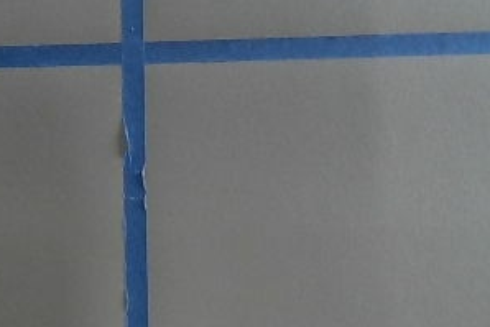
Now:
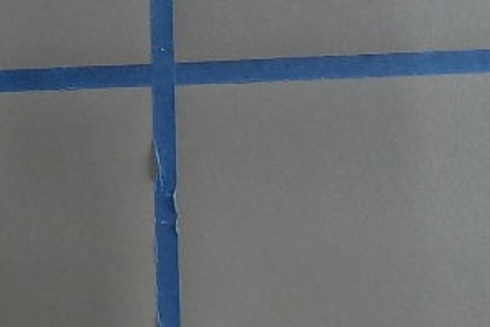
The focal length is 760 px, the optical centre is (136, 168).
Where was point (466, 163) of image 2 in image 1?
[424, 142]
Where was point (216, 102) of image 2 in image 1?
[184, 81]
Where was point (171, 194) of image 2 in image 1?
[140, 171]
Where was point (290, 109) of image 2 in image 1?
[256, 88]
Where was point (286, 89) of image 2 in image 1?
[253, 69]
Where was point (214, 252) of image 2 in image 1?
[181, 227]
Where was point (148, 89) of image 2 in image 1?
[118, 68]
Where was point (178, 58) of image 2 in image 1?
[147, 37]
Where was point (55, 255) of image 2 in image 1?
[24, 230]
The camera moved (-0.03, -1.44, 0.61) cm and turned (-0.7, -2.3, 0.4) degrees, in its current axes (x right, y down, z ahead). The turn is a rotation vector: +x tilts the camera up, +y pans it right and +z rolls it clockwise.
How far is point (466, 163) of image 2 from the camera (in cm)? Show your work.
Match in image 1: (424, 142)
Lens distortion: small
With the camera's turn undone = (424, 142) rotated by (0.7, 2.3, -0.4) degrees = (459, 130)
Shift in y = 130 - 163 = -33 px
Pixels from centre = 130 - 168 = -38 px
Depth = (focal length × move down - pixels from centre × move ahead) / shift = (760 × (-1.44) - (-38) × 0.61) / (-33) = (-1094.4 - (-23.18)) / (-33) = -1071.22 / (-33) = 32.5 cm
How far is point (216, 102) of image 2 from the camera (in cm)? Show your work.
Match in image 1: (184, 81)
Lens distortion: small
With the camera's turn undone = (184, 81) rotated by (0.7, 2.3, -0.4) degrees = (214, 71)
Shift in y = 71 - 102 = -31 px
Pixels from centre = 71 - 168 = -97 px
Depth = (focal length × move down - pixels from centre × move ahead) / shift = (760 × (-1.44) - (-97) × 0.61) / (-31) = (-1094.4 - (-59.17)) / (-31) = -1035.23 / (-31) = 33.4 cm
